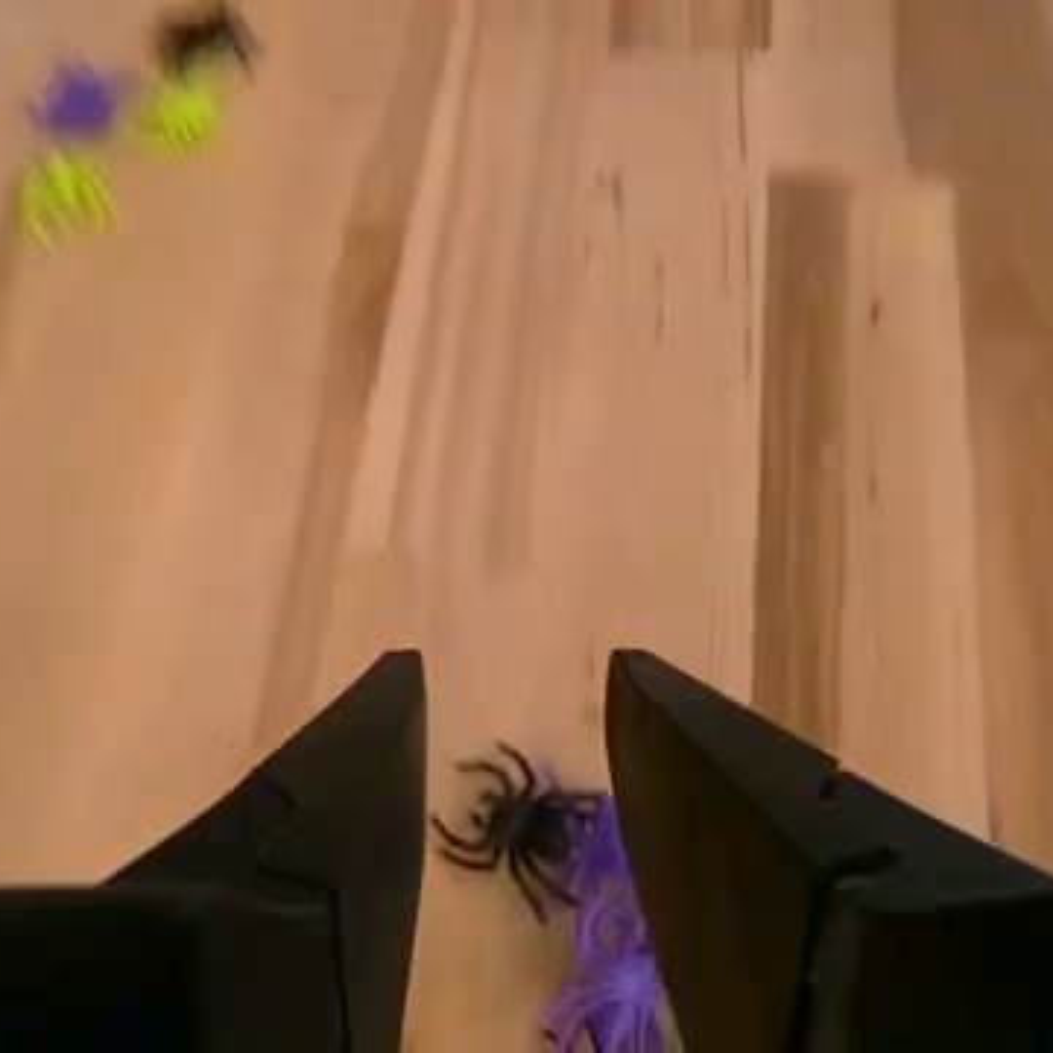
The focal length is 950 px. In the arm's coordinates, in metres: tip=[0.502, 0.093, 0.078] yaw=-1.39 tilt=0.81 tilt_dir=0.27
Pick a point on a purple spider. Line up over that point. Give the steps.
Purple spider: pixel (86, 92)
Where the gripper would land: (535, 807)
Offset right in the image ~ -0.121 m
Offset up in the image ~ 0.197 m
Image right, in the arm's axes = (cos(yaw), sin(yaw)) = (cos(-1.39), sin(-1.39)) = (0.180, -0.984)
Image up, in the arm's axes = (-sin(yaw), cos(yaw)) = (0.984, 0.180)
Move = offset right * image right + offset up * image up = -0.121 * (0.180, -0.984) + 0.197 * (0.984, 0.180) = (0.172, 0.155) m
Goal = tip + move = (0.502, 0.093) + (0.172, 0.155) = (0.674, 0.248) m
Distance to move = sqrt(0.172**2 + 0.155**2) = 0.232 m
Lined up before the move (within 0.02 m)? 0.232 >= 0.02, so no
